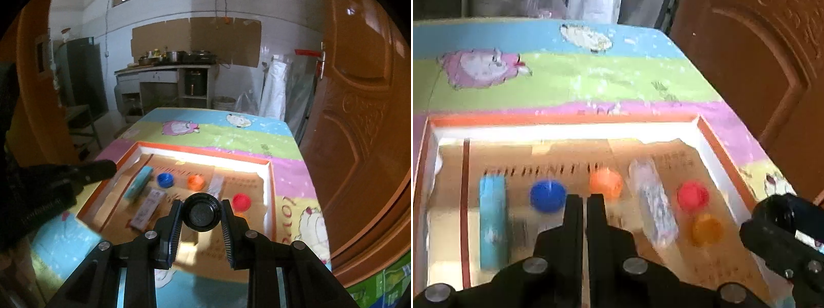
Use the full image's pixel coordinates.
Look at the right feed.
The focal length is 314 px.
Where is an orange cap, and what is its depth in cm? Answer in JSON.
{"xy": [606, 181], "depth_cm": 27.3}
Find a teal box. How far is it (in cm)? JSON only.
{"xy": [493, 227], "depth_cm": 21.6}
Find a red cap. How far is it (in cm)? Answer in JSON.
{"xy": [693, 195], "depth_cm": 27.9}
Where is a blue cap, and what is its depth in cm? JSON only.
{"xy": [547, 195], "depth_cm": 24.8}
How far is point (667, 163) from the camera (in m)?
0.322
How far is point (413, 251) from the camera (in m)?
0.180
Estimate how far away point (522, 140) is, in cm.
31.0
